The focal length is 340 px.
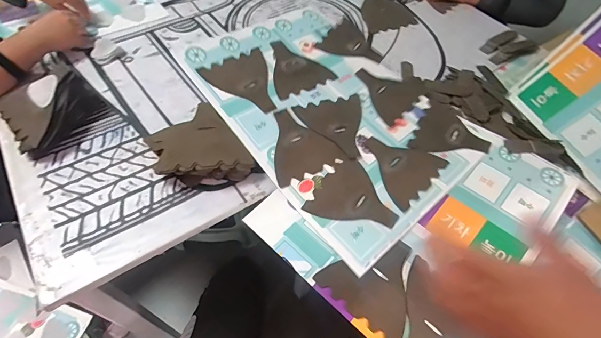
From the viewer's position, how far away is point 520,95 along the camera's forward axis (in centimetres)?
77.8

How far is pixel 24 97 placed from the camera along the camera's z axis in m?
0.63

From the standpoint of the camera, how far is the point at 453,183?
2.064 ft

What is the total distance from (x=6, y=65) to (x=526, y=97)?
1.13 metres

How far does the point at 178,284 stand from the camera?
1178 millimetres

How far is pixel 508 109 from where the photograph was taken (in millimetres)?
771

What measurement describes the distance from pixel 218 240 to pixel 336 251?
0.76 meters

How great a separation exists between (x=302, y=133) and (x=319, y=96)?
10.5 cm

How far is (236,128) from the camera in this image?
24.09 inches

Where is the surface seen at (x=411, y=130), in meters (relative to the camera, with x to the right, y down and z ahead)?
(0.226, -0.079, 0.689)

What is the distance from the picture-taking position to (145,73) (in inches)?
29.90

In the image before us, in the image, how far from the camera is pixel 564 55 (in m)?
0.72

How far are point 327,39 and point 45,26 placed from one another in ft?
2.01

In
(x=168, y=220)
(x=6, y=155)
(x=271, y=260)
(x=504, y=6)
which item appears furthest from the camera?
(x=271, y=260)

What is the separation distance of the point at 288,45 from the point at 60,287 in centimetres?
60.8

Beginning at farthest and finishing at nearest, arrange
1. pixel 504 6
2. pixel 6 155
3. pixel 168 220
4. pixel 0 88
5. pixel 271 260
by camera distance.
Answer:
pixel 271 260, pixel 504 6, pixel 0 88, pixel 6 155, pixel 168 220

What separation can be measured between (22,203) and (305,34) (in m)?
0.64

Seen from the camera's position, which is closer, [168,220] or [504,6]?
[168,220]

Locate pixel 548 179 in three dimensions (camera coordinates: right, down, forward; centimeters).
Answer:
(45.7, 2.0, 62.4)

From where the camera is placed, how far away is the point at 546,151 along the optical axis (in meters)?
0.66

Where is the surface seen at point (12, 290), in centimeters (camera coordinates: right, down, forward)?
(-65.6, 27.8, 77.8)

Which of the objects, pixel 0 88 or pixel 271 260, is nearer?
pixel 0 88
